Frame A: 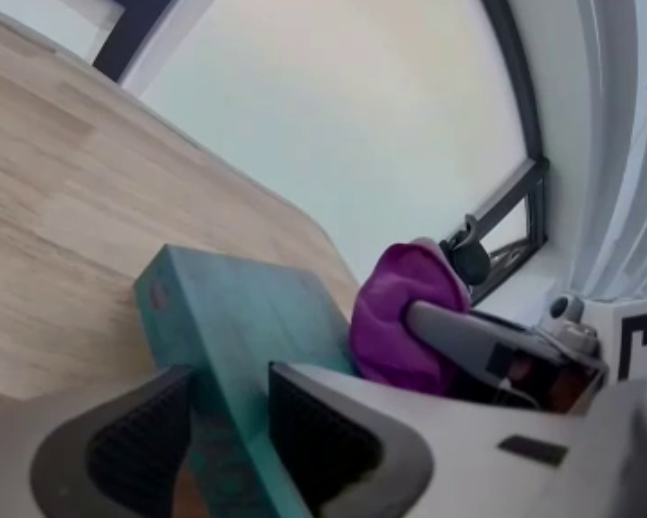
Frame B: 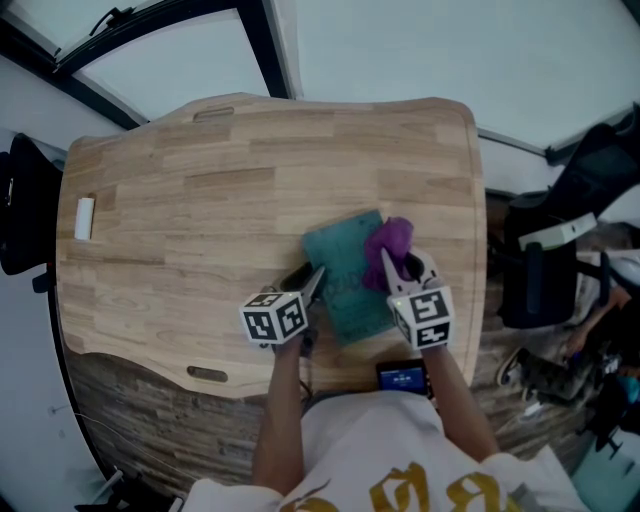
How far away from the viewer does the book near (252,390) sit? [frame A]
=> Its depth is about 10.6 cm.
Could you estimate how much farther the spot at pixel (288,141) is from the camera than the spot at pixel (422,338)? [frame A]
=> I'd say 64.0 cm.
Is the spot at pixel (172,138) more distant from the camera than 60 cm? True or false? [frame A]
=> False.
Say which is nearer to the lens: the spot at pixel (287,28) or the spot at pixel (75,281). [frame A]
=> The spot at pixel (75,281) is in front.
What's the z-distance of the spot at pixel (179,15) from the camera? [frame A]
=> That's 46.2 cm.
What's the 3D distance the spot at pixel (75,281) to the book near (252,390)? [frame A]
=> Best guess: 9.8 cm.
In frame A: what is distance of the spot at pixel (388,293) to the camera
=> About 20.0 cm from the camera.
